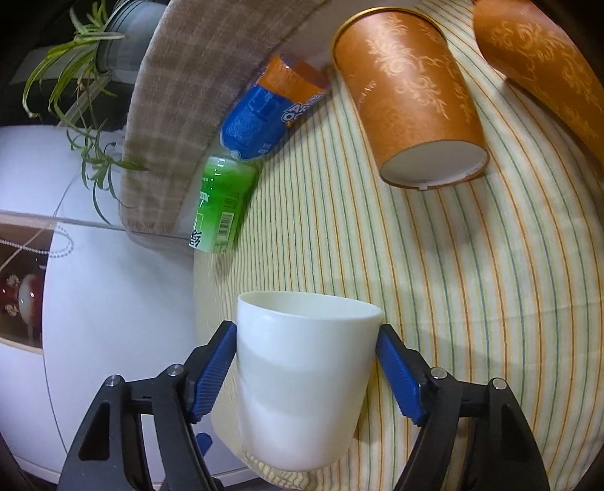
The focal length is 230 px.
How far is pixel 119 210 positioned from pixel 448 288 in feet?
1.839

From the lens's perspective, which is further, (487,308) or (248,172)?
(248,172)

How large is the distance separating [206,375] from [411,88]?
13.4cm

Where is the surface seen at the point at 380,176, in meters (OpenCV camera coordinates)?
(0.034, -0.038, 0.094)

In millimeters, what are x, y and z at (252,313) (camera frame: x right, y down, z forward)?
(-22, 22, 97)

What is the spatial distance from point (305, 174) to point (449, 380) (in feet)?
0.630

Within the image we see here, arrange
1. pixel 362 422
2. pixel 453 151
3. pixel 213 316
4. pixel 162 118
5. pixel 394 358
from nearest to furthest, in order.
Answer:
pixel 453 151 → pixel 394 358 → pixel 362 422 → pixel 162 118 → pixel 213 316

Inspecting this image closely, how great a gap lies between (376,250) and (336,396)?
86mm

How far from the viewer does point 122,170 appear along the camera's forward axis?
26.4 centimetres

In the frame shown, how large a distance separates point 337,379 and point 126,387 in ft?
0.298

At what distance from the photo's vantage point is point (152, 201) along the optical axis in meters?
0.359

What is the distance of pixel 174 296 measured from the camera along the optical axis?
0.467 metres

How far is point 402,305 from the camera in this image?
4.62 inches

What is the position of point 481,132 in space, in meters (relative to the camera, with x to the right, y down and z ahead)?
(0.068, -0.049, 0.058)

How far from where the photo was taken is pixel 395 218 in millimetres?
126

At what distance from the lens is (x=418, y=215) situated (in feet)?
0.374

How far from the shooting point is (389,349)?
0.095 m

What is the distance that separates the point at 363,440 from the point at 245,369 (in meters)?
0.100

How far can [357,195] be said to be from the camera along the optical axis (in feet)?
0.499

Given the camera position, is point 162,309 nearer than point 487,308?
No

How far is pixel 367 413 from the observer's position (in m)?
0.122

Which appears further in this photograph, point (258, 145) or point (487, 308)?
point (258, 145)

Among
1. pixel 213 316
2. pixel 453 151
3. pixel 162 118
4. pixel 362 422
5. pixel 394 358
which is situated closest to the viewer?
pixel 453 151
